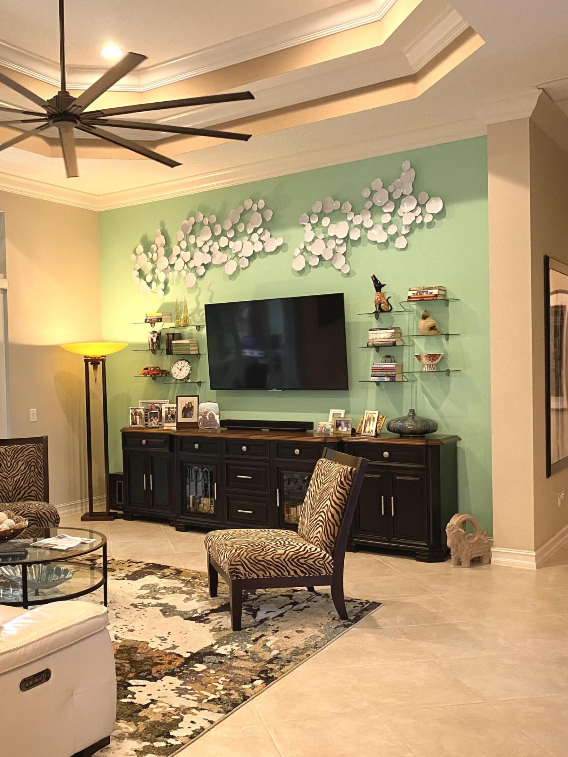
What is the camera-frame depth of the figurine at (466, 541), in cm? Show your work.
Edges: (467, 513), (467, 567)
True size parallel to the image plane ≈ 39.4 cm
Apparent size = 567 − 513 = 54 px
Focal length ≈ 760 px
Depth = focal length × true size ÷ apparent size = 760 × 39.4 ÷ 54 = 554.5 cm
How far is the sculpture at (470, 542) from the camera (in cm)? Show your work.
Edges: (467, 514), (467, 567)
True size parallel to the image plane ≈ 39.3 cm
Apparent size = 567 − 514 = 53 px
Depth = focal length × true size ÷ apparent size = 760 × 39.3 ÷ 53 = 563.5 cm
